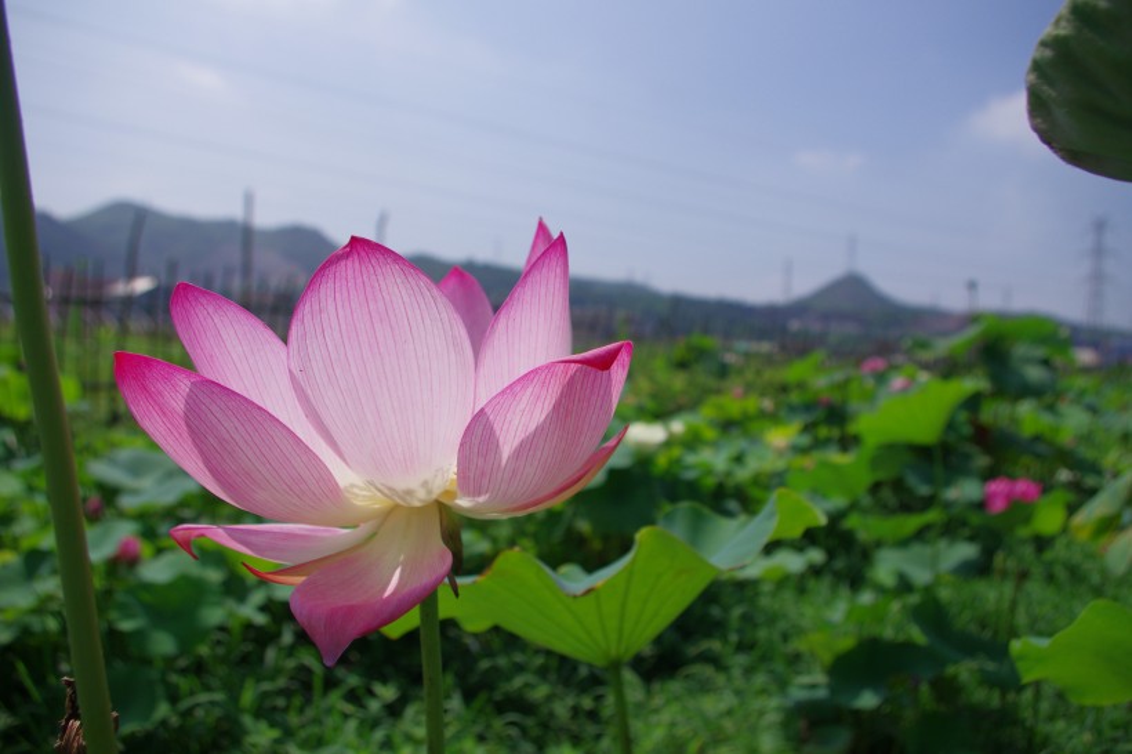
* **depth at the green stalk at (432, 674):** 38 centimetres
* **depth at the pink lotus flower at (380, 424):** 40 centimetres
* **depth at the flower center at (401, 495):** 41 centimetres
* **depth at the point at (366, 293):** 40 centimetres
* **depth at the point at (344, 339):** 40 centimetres
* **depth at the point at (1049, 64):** 42 centimetres
